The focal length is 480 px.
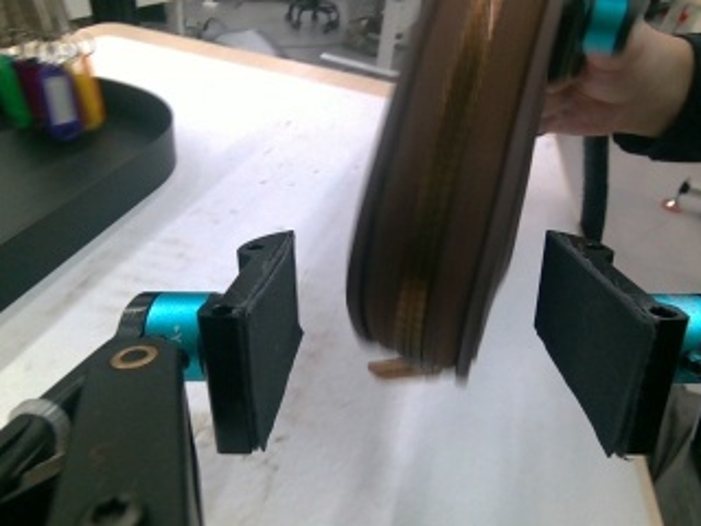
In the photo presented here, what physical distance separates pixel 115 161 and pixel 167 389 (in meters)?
0.306

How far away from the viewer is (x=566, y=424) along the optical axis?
0.203 meters

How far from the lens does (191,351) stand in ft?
0.286

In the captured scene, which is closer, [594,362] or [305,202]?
[594,362]

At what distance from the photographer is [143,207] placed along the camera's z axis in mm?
290

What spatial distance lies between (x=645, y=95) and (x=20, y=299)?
0.331 metres

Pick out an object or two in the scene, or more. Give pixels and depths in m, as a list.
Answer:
- pouch (450, 187): 0.103 m

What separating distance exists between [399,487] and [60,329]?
0.518ft

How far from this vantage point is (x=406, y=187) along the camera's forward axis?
0.344 ft

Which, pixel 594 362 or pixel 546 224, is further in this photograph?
pixel 546 224

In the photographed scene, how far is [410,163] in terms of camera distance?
0.342 ft

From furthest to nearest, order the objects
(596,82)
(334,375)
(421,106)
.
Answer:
(596,82) > (334,375) > (421,106)

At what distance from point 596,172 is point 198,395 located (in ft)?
0.875

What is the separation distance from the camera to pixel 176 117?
1.294ft

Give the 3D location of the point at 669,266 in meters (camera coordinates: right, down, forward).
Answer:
(1.116, 0.011, 1.594)

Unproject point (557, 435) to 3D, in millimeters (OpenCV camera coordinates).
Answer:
(89, 73, 198)

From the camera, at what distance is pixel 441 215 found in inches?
4.11

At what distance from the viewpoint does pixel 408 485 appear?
0.571 ft
